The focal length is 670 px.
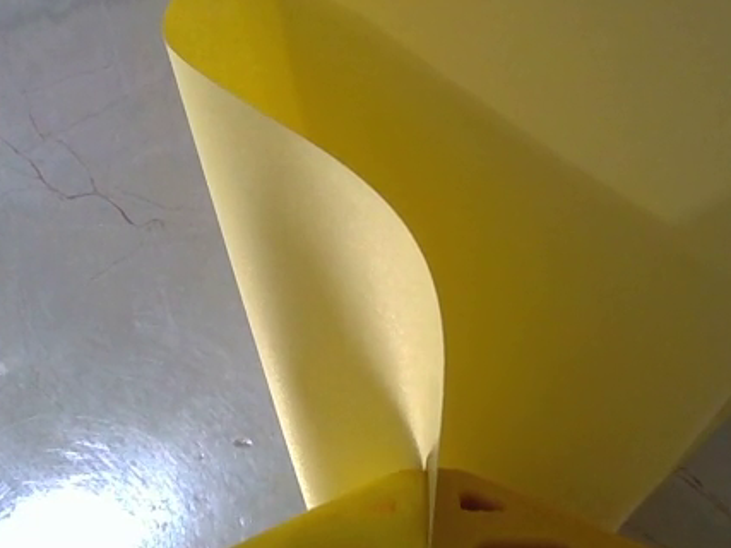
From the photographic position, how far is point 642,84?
0.236ft

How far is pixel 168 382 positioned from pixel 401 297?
0.201ft

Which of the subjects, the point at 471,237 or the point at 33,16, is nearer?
the point at 471,237

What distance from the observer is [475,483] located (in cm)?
8.5

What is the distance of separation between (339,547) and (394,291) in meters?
0.037

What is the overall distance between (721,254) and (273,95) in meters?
0.066

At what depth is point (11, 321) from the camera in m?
0.166

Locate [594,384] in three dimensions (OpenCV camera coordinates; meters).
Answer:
(0.029, 0.014, 0.083)

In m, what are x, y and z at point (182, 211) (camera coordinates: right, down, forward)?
(-0.033, -0.011, 0.123)

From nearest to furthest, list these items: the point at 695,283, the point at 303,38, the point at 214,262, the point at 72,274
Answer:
the point at 695,283 < the point at 303,38 < the point at 214,262 < the point at 72,274

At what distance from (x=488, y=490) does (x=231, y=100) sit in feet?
0.226

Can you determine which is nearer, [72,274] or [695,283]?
[695,283]

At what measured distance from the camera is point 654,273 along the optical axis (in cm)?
7.6

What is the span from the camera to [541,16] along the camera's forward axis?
7.6 cm

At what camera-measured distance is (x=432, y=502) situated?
0.080 metres

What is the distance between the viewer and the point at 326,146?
98 millimetres

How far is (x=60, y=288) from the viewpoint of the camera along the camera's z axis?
0.494 feet

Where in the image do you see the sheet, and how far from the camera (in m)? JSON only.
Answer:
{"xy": [649, 100], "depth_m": 0.072}
